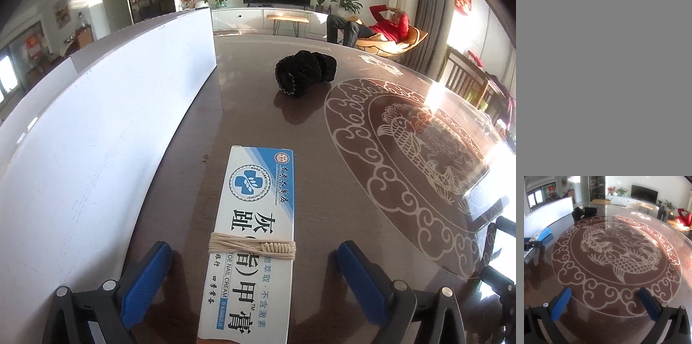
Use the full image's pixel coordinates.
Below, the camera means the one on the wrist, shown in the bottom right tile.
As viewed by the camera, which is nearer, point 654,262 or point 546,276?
point 546,276

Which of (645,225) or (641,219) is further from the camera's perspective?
(641,219)

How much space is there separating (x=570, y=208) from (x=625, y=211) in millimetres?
299

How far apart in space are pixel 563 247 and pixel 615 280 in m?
0.139

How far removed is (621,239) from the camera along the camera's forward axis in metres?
0.186

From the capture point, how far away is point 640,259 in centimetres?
15.0

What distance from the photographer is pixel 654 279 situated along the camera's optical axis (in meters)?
0.122

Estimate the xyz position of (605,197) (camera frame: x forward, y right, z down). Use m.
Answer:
(2.350, -0.076, -2.444)

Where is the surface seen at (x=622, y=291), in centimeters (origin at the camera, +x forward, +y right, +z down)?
(10.8, 2.1, 4.6)

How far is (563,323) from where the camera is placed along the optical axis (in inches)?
2.80

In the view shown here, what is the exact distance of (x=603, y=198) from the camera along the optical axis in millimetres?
2423

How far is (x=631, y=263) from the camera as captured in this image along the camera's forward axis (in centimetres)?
14.2

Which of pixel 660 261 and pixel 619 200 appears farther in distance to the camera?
pixel 619 200

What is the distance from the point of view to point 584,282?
11.5cm

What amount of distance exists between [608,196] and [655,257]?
10.481 feet

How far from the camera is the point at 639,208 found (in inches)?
77.51

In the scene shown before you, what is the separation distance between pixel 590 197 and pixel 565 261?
371.1 cm

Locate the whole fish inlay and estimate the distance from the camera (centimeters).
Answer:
[616,256], 15.2 centimeters
